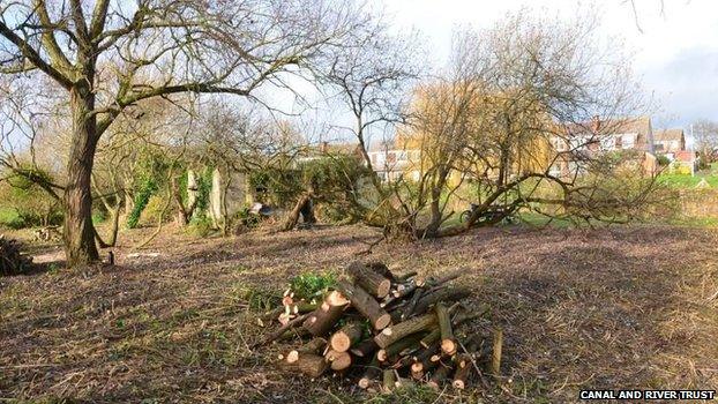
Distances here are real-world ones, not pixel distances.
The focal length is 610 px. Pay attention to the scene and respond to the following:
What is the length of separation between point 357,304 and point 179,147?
43.3 feet

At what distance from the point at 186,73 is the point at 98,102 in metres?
7.63

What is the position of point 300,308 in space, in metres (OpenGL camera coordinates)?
(-0.53, -0.96, -5.46)

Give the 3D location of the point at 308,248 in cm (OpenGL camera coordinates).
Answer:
(-114, -106, -1372)

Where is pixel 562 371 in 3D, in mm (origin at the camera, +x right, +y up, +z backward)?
(1791, -1487, -5323)

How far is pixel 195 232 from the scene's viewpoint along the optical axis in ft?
59.7

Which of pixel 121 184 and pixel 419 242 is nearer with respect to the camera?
pixel 419 242

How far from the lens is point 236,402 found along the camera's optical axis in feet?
14.1

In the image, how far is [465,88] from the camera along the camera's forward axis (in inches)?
529

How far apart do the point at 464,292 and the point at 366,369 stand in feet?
4.16

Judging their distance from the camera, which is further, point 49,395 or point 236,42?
point 236,42

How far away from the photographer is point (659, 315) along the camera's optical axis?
282 inches

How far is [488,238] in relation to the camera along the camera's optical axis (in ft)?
47.1

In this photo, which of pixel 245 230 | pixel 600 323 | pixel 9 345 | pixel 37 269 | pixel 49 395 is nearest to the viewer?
pixel 49 395

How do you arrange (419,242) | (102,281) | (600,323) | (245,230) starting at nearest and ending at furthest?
(600,323) < (102,281) < (419,242) < (245,230)

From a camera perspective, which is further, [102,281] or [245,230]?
[245,230]

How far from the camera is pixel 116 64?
34.4 feet

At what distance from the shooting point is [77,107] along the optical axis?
31.9 ft

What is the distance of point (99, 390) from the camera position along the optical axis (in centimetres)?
427

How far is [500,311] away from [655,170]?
9801 mm

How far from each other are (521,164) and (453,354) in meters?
10.5

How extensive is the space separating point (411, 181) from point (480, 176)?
1.69 meters

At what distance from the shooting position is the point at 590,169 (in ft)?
46.3
